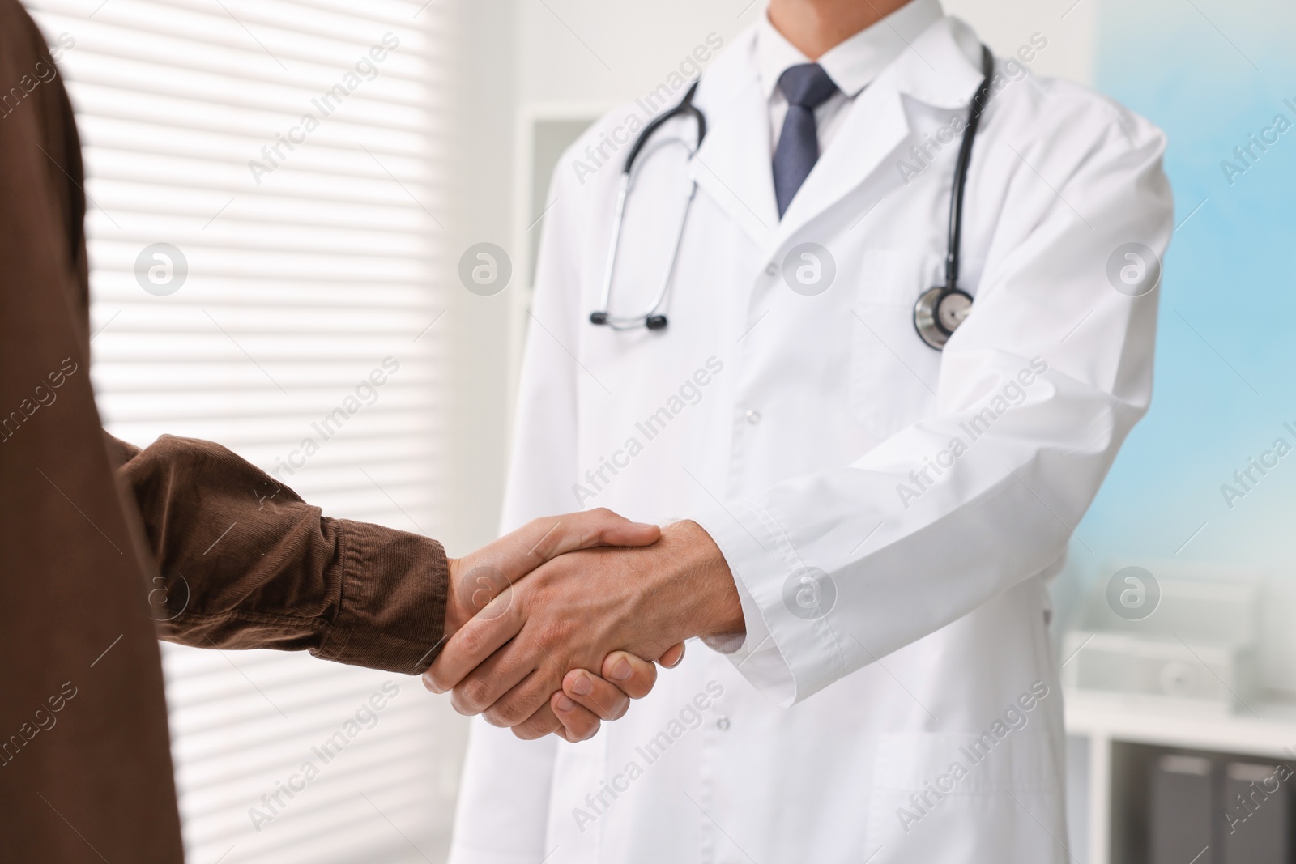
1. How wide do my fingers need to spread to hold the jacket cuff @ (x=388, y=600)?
0.08 m
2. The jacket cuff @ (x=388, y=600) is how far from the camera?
1.20 m
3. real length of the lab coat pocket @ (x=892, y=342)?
0.14 m
